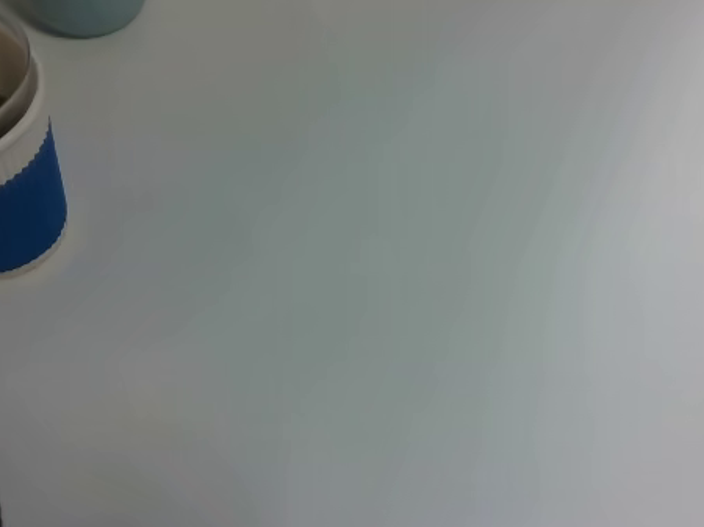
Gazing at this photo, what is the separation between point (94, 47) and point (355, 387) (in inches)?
8.93

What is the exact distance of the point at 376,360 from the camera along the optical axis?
0.373 m

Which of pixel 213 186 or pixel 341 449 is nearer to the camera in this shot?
pixel 341 449

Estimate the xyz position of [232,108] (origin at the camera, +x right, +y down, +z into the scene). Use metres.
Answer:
(-0.057, -0.074, 0.450)

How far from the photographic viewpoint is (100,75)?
1.508 feet

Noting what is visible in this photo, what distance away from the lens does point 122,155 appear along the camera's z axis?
0.430m

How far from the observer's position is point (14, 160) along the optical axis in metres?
0.331

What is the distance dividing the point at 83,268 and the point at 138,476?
0.097 metres

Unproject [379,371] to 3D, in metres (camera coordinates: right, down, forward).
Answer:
(0.011, 0.042, 0.370)

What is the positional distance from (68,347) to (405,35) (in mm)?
235

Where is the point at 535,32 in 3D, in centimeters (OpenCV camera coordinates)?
(9.6, -12.1, 49.2)

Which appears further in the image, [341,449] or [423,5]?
[423,5]

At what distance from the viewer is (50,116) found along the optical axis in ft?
1.448

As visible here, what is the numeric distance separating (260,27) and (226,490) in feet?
0.815

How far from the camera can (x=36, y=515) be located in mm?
333

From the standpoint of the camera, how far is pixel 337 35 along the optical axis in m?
0.484

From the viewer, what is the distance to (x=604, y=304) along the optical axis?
39.3 cm

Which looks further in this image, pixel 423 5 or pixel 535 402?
pixel 423 5

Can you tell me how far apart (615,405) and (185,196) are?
0.202 m

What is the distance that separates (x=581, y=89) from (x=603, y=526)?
224mm

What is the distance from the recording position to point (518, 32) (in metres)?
0.491
